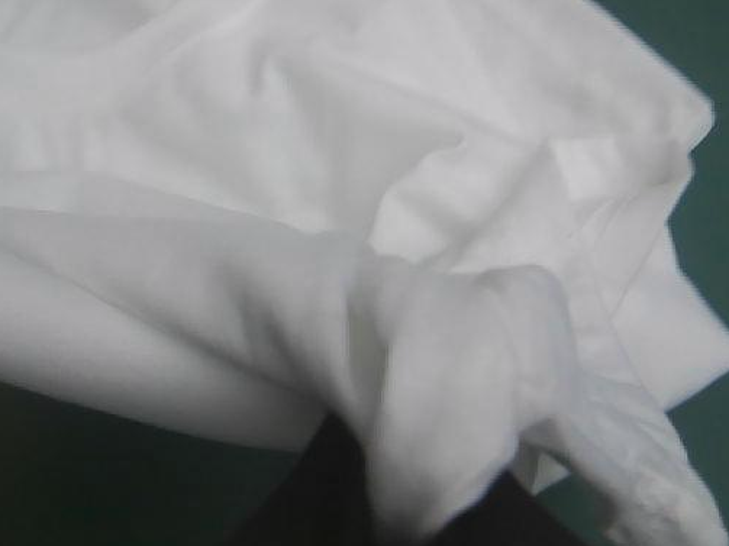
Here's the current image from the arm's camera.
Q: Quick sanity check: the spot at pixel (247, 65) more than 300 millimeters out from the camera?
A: no
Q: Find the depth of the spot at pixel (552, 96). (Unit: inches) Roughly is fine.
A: Roughly 8 inches.
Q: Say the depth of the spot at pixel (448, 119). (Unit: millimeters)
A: Roughly 206 millimeters.
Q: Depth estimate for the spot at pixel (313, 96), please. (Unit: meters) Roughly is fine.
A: The depth is 0.21 meters.
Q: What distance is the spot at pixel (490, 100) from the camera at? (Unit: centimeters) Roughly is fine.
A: Looks like 21 centimeters.
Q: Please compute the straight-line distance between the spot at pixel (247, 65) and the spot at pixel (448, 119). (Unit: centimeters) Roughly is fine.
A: Approximately 6 centimeters.
